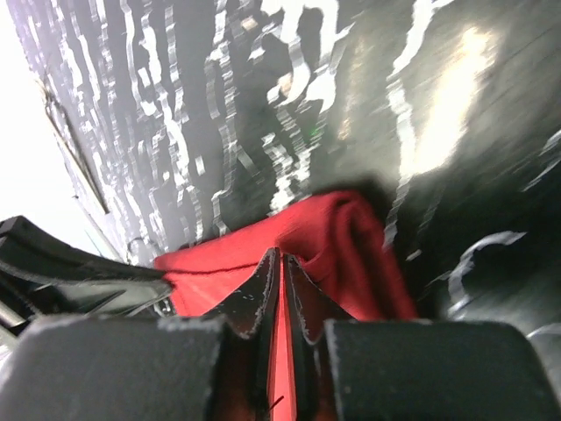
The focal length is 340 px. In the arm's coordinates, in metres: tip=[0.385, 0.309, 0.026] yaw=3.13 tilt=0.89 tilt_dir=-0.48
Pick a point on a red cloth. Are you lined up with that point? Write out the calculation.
Red cloth: at (334, 232)
Going straight down, the gripper lands at: (282, 257)
Error right in the picture ≈ 0.028 m
Error up in the picture ≈ 0.025 m
Picture right, in the arm's axes = (cos(yaw), sin(yaw)) = (cos(3.13), sin(3.13)) = (-1.000, 0.012)
Picture up, in the arm's axes = (-sin(yaw), cos(yaw)) = (-0.012, -1.000)
Move = error right × picture right + error up × picture up = 0.028 × (-1.000, 0.012) + 0.025 × (-0.012, -1.000) = (-0.028, -0.025) m
Target = tip + move = (0.385, 0.309) + (-0.028, -0.025) = (0.357, 0.284) m
Length of the move = √((-0.028)² + (-0.025)²) = 0.038 m
Lined up (within 0.02 m)? 0.038 ≥ 0.02, so no
